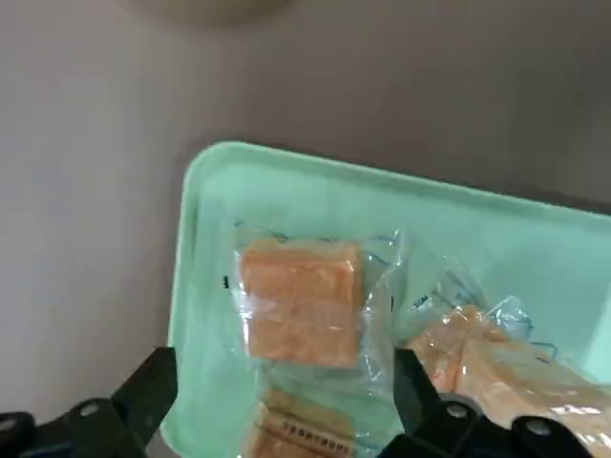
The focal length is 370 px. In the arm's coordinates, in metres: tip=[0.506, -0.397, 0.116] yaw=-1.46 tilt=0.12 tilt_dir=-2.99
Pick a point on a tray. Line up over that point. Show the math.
Tray: pixel (544, 253)
Where the gripper would land: (294, 291)
Gap right in the image ≈ 0.177 m
Gap up in the image ≈ 0.009 m
Image right, in the arm's axes = (cos(yaw), sin(yaw)) = (cos(-1.46), sin(-1.46)) = (0.111, -0.994)
Image up, in the arm's axes = (-sin(yaw), cos(yaw)) = (0.994, 0.111)
Move = gap right * image right + gap up * image up = 0.177 * (0.111, -0.994) + 0.009 * (0.994, 0.111) = (0.029, -0.175) m
Target = tip + move = (0.506, -0.397) + (0.029, -0.175) = (0.535, -0.572) m
Length of the move = sqrt(0.029^2 + (-0.175)^2) = 0.177 m
Already lined up (within 0.02 m)? 0.177 >= 0.02, so no
